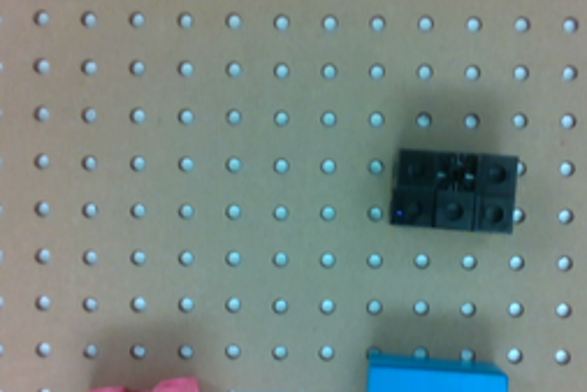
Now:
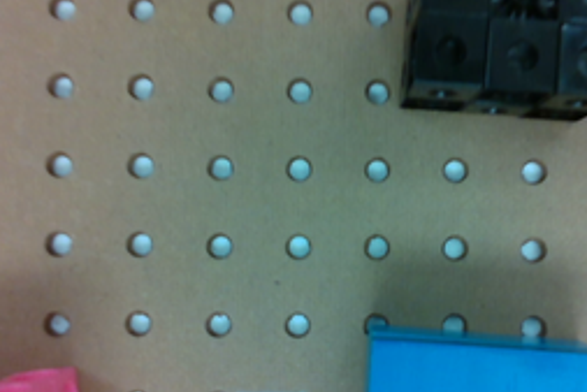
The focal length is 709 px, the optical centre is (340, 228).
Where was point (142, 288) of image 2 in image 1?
[235, 331]
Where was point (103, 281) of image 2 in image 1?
[212, 327]
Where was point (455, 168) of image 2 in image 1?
[422, 259]
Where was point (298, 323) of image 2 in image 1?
[327, 352]
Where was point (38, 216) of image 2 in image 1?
[173, 288]
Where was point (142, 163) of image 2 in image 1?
[234, 256]
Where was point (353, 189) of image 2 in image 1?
[360, 272]
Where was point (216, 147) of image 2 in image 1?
[278, 247]
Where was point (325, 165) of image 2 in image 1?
[343, 258]
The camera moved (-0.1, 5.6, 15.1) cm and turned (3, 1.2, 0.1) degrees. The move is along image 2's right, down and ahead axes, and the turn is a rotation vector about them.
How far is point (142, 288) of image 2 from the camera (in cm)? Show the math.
In image 1: (235, 331)
Lens distortion: small
With the camera's turn undone = (235, 331) rotated by (-3, -1.2, -0.1) degrees = (219, 370)
Shift in y = 370 - 288 = 82 px
Pixels from centre = 370 - 228 = 142 px
Depth = (focal length × move down - pixels from centre × move ahead) / shift = (709 × 5.6 - 142 × 15.1) / 82 = (3970.4 - 2144.2) / 82 = 1826.2 / 82 = 22.3 cm
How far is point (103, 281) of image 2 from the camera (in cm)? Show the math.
In image 1: (212, 327)
Lens distortion: small
With the camera's turn undone = (212, 327) rotated by (-3, -1.2, -0.1) degrees = (196, 366)
Shift in x = 196 - 103 = 93 px
Pixels from centre = 196 - 340 = -144 px
Depth = (focal length × move right - pixels from centre × move ahead) / shift = (709 × (-0.1) - (-144) × 15.1) / 93 = (-70.9 - (-2174.4)) / 93 = 2103.5 / 93 = 22.6 cm
